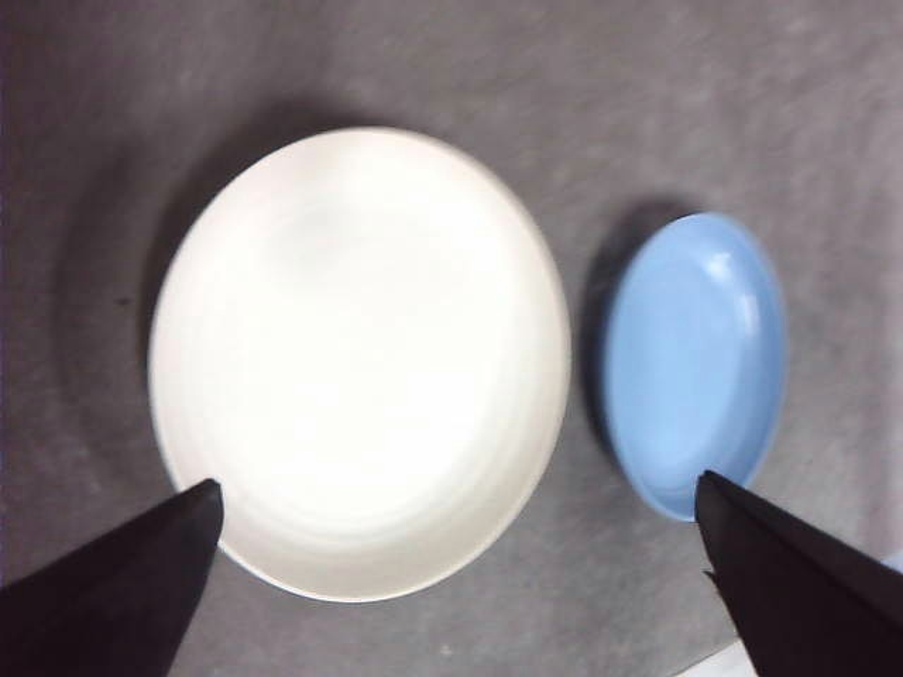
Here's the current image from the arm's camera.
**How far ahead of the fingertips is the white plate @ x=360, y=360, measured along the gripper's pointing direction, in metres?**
0.168 metres

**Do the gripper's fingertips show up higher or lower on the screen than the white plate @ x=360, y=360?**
lower

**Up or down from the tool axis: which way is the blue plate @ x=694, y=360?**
down

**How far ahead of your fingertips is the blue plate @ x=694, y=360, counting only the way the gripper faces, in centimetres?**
30.4 centimetres

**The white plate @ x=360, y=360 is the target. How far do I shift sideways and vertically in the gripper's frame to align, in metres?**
0.048 metres left, 0.041 metres down

